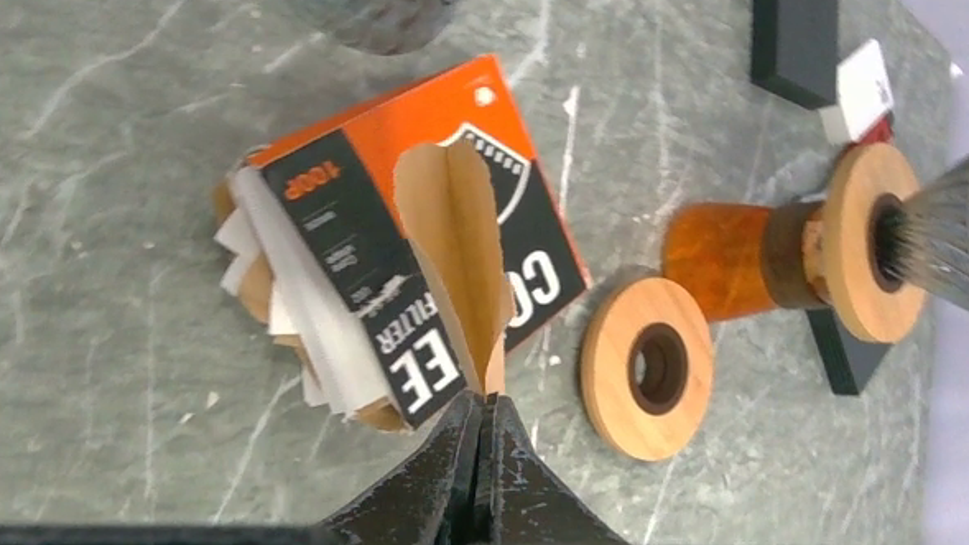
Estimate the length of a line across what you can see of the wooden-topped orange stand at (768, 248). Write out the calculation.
True size ≈ 14.2 cm
Endpoints: (664, 253), (878, 243)
Size in the image = sqrt((878 - 664)^2 + (253 - 243)^2) = 214 px
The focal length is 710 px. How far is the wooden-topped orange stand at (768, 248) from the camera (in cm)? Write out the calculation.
Distance = focal length * true size / size in the image = 710 * 14.2 / 214 = 47.1 cm
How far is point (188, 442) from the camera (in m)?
0.31
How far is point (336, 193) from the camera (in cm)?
29.4
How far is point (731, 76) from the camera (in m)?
0.57
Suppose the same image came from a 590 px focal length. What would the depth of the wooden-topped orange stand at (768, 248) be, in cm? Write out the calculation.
Distance = focal length * true size / size in the image = 590 * 14.2 / 214 = 39.1 cm
